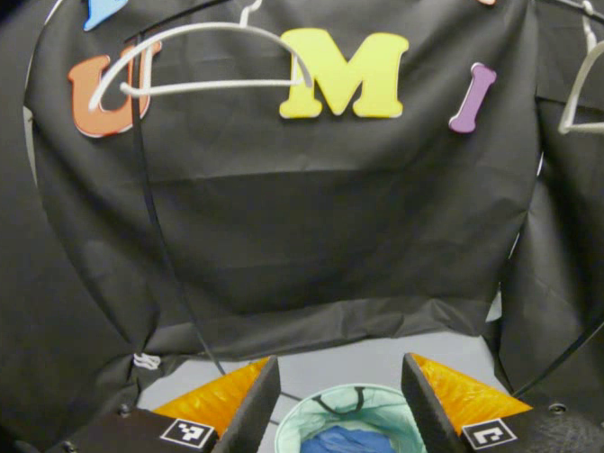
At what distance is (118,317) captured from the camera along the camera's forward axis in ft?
3.02

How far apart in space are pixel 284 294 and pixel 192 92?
781 mm

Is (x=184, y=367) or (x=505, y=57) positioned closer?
(x=505, y=57)

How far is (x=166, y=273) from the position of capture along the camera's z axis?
0.89 metres

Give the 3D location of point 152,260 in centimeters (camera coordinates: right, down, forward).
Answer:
(-49.9, 12.0, 85.7)

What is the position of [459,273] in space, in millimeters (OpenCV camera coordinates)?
(599, 202, 969)

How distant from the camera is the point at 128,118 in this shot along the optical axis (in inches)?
23.96

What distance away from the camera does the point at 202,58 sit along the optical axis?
57.3 cm

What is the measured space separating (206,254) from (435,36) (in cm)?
99.9

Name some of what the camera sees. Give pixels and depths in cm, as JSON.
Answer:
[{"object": "grey floor", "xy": [348, 363], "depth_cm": 101.8}]

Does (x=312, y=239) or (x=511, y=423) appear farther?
(x=312, y=239)

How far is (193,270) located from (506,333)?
1249mm

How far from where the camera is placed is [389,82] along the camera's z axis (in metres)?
0.64

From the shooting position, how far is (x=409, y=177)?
79.9 centimetres

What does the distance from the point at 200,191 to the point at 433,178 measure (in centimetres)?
68.2

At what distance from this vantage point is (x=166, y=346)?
1008mm

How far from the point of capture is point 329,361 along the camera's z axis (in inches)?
40.79

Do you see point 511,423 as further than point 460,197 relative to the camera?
No
